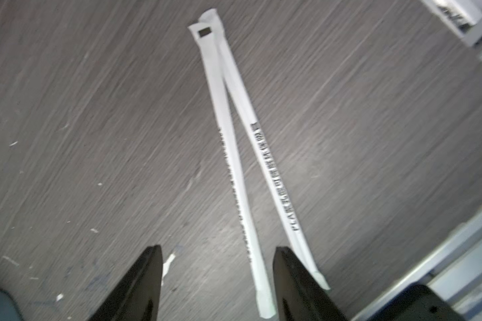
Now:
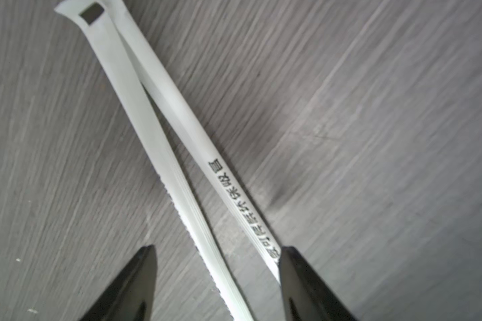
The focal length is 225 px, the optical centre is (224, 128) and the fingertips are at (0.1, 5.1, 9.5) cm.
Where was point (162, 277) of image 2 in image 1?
[201, 209]
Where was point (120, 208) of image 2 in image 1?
[186, 151]
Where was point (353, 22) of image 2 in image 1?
[337, 58]
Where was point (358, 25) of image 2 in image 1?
[340, 60]
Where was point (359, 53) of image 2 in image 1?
[340, 74]
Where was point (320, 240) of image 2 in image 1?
[311, 189]
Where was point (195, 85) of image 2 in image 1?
[250, 79]
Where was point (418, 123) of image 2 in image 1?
[370, 118]
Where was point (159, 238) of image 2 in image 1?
[206, 177]
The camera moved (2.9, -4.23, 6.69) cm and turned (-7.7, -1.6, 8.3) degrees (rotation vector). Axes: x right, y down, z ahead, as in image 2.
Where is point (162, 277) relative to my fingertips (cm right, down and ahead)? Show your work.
In image 1: (201, 209)
Lens distortion: small
With the camera's turn undone = (201, 209) rotated by (7.7, 1.6, -8.3) degrees = (217, 178)
Disparity in y = 178 - 277 = -99 px
Pixels from centre = 178 - 128 = 50 px
Depth = (focal length × move down - pixels from centre × move ahead) / disparity = (225 × (-4.23) - 50 × 6.69) / (-99) = (-951.75 - 334.5) / (-99) = -1286.25 / (-99) = 13.0 cm
Right of the camera ≈ -3.6 cm
Down from the camera ≈ 8.0 cm
Offset = (right, down, depth) - fingertips = (-3.6, 8.0, 13.0) - (0.1, 5.1, 9.5) = (-3.7, 2.9, 3.5) cm
Would closing now pinch that exact spot? no
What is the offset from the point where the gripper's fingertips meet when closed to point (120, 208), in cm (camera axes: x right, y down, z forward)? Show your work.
In image 1: (186, 151)
Lens distortion: small
With the camera's turn undone = (186, 151) rotated by (7.7, 1.6, -8.3) degrees = (194, 125)
Disparity in y = 125 - 208 = -83 px
Pixels from centre = 125 - 128 = -3 px
Depth = (focal length × move down - pixels from centre × move ahead) / disparity = (225 × (-4.23) - (-3) × 6.69) / (-83) = (-951.75 - (-20.07)) / (-83) = -931.68 / (-83) = 11.2 cm
Right of the camera ≈ -5.2 cm
Down from the camera ≈ 3.7 cm
Offset = (right, down, depth) - fingertips = (-5.2, 3.7, 11.2) - (0.1, 5.1, 9.5) = (-5.3, -1.4, 1.7) cm
Would closing now pinch that exact spot? no
